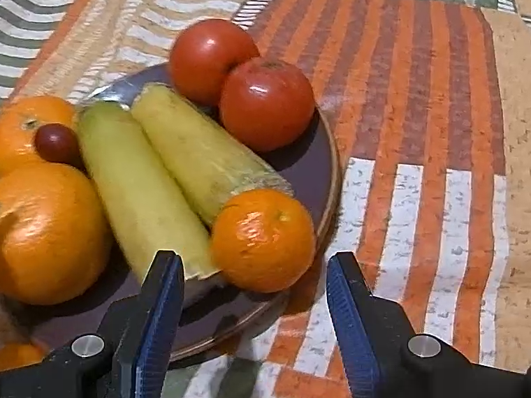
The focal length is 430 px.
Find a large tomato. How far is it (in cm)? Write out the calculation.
Location: (207, 52)
Edges: (178, 92), (236, 25)
Size in pixels = √((236 − 178)² + (92 − 25)²) = 89 px
Actual size ≈ 4.7 cm
Distance = focal length × actual size / size in pixels = 430 × 4.7 / 89 = 22.7 cm
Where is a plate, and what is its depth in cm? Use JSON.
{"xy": [215, 316], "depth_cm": 16.3}
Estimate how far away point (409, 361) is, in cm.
7.2
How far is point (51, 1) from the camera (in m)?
0.40
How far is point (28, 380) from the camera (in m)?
0.06
